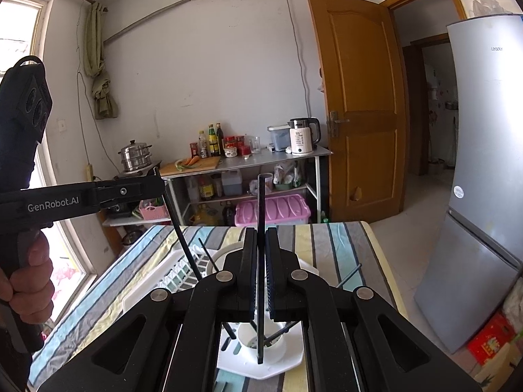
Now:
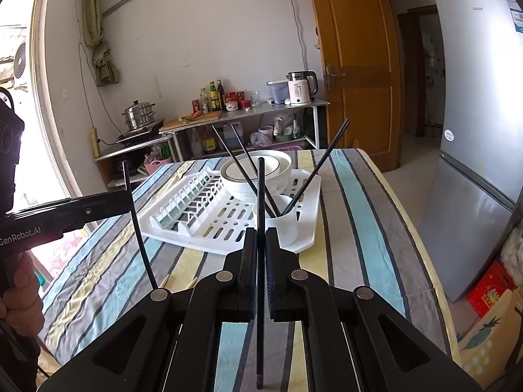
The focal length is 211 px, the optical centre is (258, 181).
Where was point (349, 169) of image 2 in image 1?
[350, 253]
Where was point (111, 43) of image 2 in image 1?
[111, 74]
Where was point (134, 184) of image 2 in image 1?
[128, 227]
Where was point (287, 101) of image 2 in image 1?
[288, 150]
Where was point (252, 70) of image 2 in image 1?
[253, 114]
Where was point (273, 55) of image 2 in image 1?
[275, 97]
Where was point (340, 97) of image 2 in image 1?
[343, 145]
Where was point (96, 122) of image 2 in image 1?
[91, 158]
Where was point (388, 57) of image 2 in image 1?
[394, 99]
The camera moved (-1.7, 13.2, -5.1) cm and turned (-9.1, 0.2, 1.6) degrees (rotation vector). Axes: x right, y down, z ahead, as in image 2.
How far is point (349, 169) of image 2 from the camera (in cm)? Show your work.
In image 1: (350, 253)
Lens distortion: too large to triangulate
Estimated depth ≈ 52.8 cm
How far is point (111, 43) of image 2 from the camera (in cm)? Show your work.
In image 1: (111, 74)
Lens distortion: too large to triangulate
Estimated depth ≈ 127.8 cm
